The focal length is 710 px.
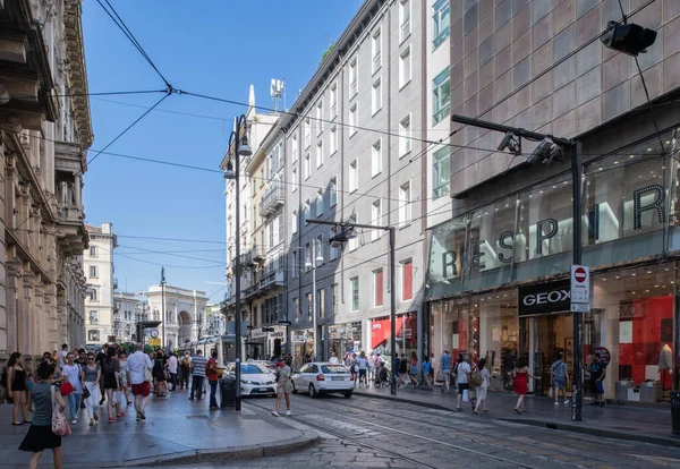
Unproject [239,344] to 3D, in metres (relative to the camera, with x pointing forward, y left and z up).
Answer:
(21.69, 3.08, -3.39)

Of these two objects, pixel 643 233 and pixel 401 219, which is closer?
pixel 643 233

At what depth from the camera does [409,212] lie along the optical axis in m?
35.0

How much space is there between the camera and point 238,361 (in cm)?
2086

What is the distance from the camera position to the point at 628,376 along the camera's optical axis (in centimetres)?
2078

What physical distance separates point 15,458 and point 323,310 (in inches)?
1481

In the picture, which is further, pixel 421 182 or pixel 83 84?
pixel 83 84

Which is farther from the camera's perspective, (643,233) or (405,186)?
(405,186)

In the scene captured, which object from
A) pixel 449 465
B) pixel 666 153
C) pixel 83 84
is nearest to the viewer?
pixel 449 465

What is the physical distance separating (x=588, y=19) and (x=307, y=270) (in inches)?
1294

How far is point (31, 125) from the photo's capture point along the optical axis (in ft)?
55.3

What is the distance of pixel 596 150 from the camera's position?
21750 mm

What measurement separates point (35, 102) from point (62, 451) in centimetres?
805

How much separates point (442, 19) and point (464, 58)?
4005 mm

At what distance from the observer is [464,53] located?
1133 inches

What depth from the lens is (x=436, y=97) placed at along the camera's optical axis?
32.2 meters

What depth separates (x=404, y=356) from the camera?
34.7m

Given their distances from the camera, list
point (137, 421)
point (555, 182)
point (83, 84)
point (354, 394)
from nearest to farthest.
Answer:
point (137, 421) < point (555, 182) < point (354, 394) < point (83, 84)

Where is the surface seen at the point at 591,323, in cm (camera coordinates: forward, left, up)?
(2234, -793, -281)

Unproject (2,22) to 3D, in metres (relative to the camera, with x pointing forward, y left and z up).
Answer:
(13.18, 6.29, 3.96)

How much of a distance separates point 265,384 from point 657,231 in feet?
51.6

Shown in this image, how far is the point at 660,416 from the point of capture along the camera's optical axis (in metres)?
17.9

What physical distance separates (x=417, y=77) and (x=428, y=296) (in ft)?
35.0
